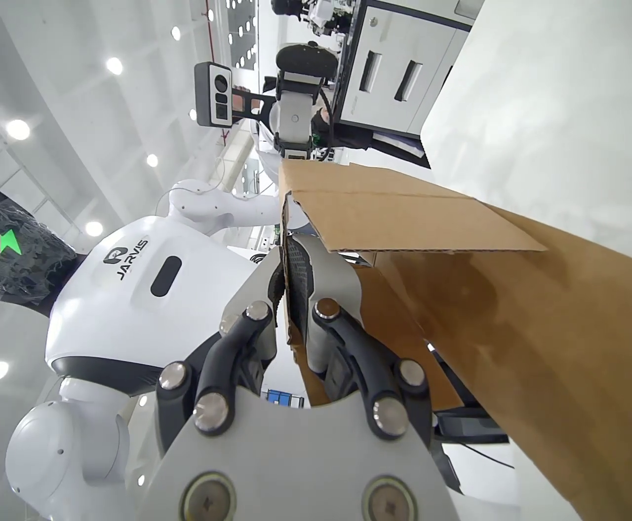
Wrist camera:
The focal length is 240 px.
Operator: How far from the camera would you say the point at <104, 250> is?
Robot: 34.4 centimeters
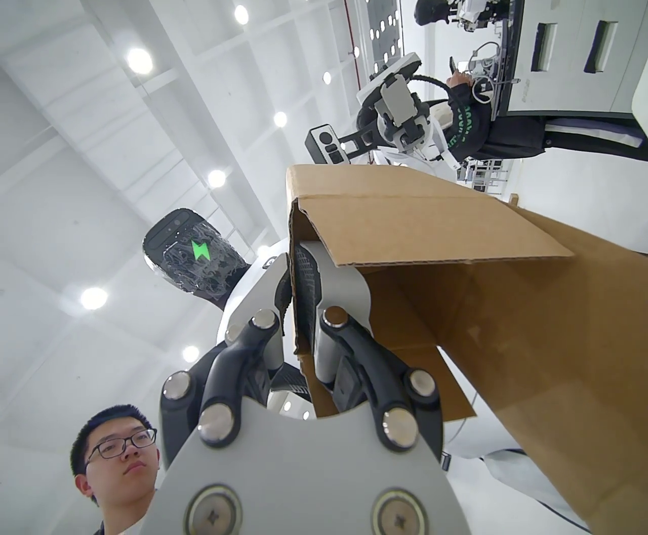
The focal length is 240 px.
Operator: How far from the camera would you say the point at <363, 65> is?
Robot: 549.2 centimeters
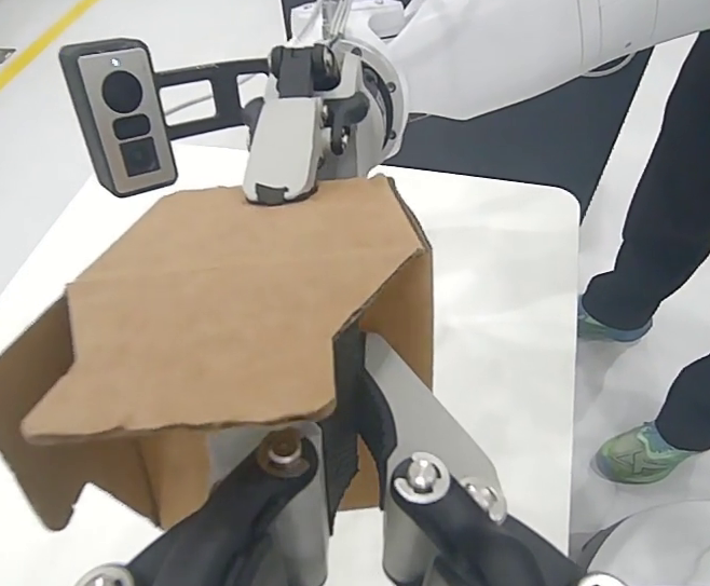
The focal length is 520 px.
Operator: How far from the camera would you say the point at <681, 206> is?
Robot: 83.6 centimeters
